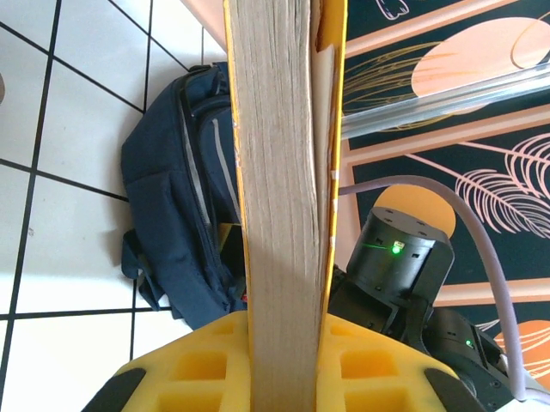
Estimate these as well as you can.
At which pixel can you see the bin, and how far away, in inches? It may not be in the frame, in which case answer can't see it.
can't see it
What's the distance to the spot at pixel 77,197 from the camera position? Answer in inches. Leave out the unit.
10.7
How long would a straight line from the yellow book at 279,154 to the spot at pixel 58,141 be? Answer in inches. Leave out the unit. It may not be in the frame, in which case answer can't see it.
10.5
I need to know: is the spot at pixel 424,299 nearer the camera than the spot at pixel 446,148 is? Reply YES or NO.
YES
